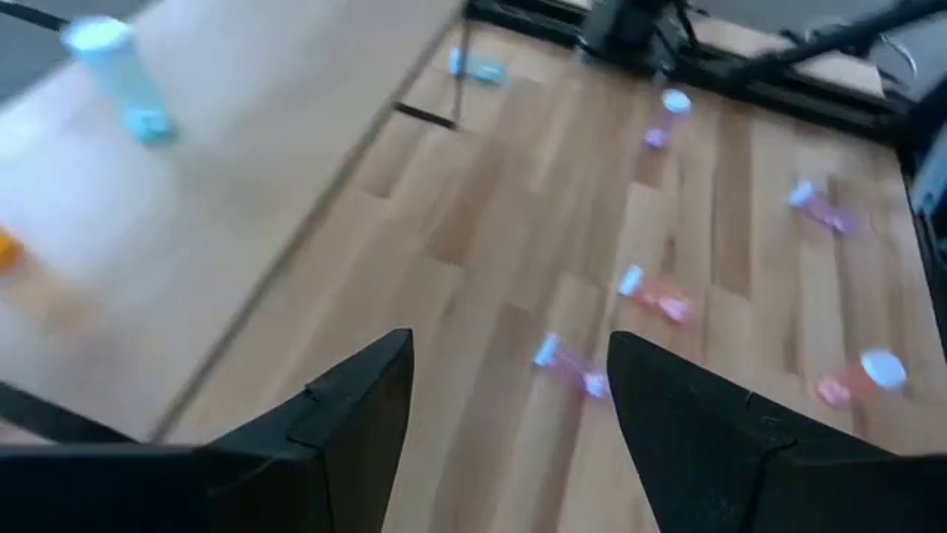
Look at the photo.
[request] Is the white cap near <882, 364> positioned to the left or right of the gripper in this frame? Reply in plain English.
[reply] From what I can see, right.
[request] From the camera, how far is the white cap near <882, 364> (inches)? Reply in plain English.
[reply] The white cap near <882, 364> sits about 14.1 in away.
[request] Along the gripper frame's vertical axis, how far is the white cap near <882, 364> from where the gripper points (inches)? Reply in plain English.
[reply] A correction of 5.3 in down.
